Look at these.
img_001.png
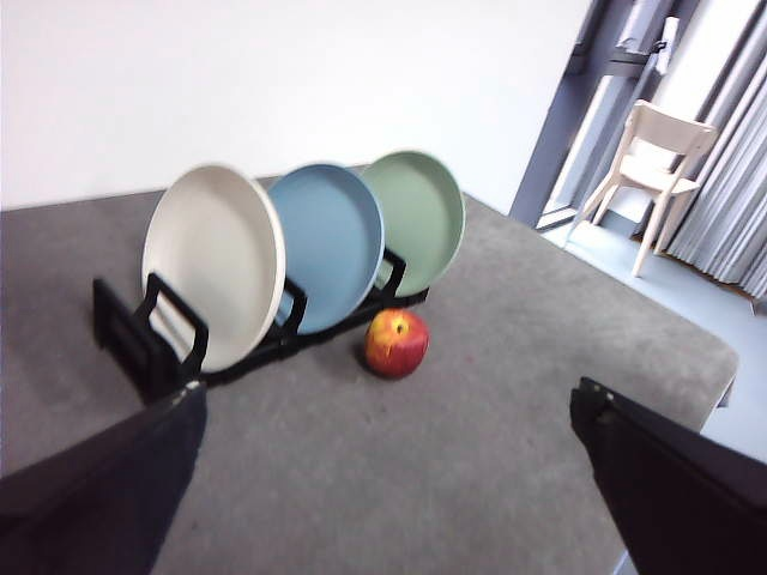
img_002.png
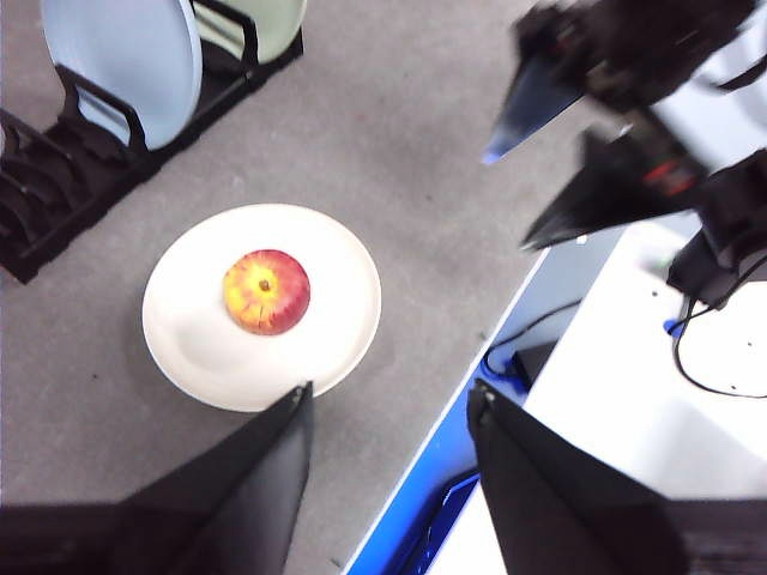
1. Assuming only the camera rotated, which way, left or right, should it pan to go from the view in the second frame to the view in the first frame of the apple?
left
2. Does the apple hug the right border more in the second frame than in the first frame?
no
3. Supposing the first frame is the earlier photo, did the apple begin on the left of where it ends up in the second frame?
no
